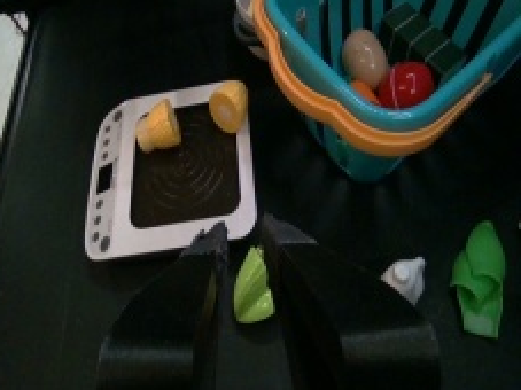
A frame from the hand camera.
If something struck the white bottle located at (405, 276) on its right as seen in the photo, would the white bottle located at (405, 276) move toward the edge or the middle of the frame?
the middle
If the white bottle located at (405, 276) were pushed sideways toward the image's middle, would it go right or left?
left
